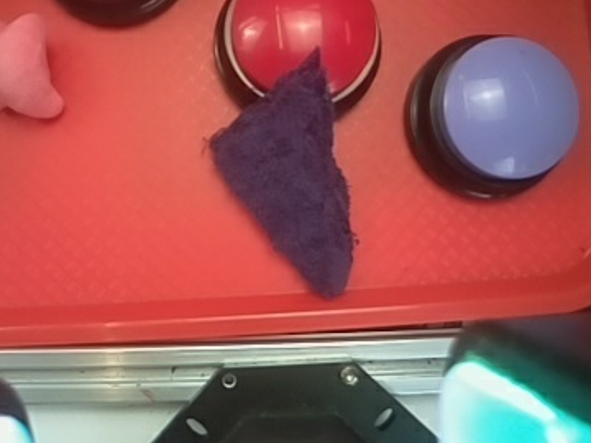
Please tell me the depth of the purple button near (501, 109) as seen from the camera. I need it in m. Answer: 0.271m.
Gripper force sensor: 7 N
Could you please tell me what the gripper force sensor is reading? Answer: The gripper force sensor is reading 7 N.
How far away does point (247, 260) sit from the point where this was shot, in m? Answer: 0.293m.
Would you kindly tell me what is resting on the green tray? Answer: The tray is red, not green.
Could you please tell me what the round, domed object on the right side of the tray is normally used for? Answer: It looks like a push button, which is normally pressed to trigger something such as a sound or a signal.
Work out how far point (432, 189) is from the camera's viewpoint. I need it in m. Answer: 0.304m.
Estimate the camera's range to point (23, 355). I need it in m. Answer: 0.274m.
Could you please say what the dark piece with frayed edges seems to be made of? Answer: Fuzzy fabric, like towelling
